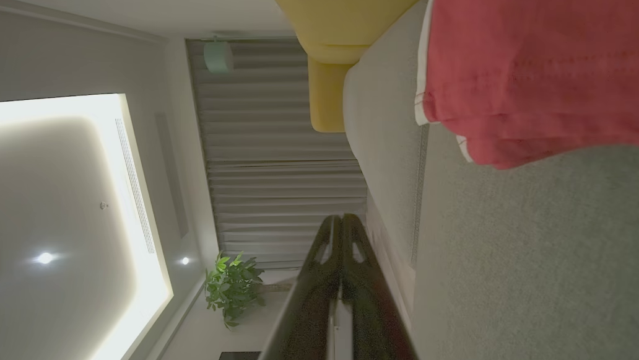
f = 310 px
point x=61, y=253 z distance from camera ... 2.35 m.
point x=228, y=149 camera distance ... 3.91 m.
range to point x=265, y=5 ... 2.10 m.
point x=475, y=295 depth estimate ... 0.23 m.
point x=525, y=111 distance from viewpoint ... 0.11 m.
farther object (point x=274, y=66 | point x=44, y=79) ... Point x=274, y=66.
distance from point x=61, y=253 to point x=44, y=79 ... 1.25 m.
